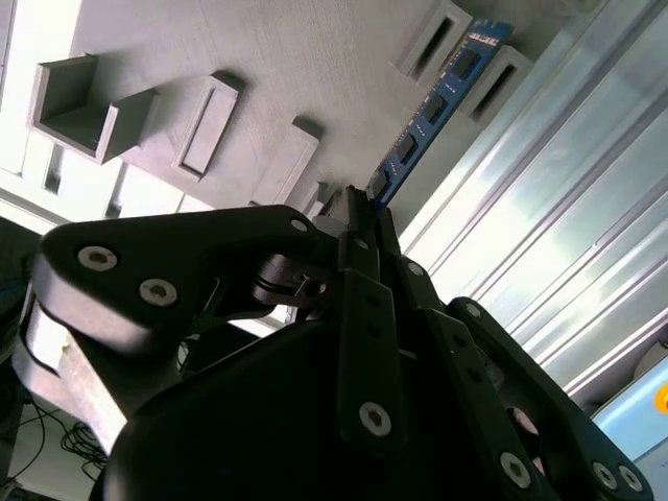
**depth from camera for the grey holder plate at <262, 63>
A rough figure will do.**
~21 centimeters

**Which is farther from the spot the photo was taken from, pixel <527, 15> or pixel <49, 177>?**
pixel <49, 177>

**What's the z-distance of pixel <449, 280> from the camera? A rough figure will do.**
~28 centimeters

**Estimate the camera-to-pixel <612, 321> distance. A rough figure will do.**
~29 centimeters

